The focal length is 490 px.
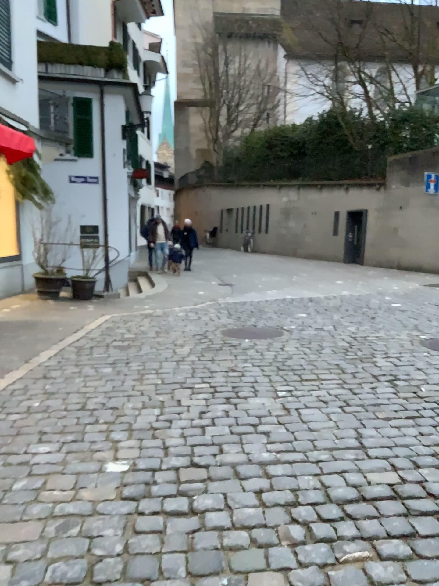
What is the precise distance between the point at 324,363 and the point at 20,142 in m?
3.10

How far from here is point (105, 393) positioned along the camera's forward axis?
12.1 feet

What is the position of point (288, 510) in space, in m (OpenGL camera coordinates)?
(0.31, -1.00, -2.20)

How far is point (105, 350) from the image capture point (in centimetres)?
492

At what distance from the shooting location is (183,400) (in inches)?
140

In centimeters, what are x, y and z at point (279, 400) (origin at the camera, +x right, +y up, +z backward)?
(44, -83, -356)

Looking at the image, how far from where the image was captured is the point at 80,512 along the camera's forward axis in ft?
7.16

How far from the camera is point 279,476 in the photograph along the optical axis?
2488 mm

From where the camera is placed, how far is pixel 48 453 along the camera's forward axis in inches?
108

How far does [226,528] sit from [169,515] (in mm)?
270

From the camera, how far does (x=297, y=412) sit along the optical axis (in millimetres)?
3336

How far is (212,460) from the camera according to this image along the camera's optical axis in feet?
8.73

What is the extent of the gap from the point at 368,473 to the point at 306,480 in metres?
0.33

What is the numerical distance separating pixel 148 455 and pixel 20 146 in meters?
2.30

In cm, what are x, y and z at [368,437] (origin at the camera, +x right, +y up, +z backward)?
(89, -90, -292)

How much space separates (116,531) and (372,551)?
1045 mm

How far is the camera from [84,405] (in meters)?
3.46
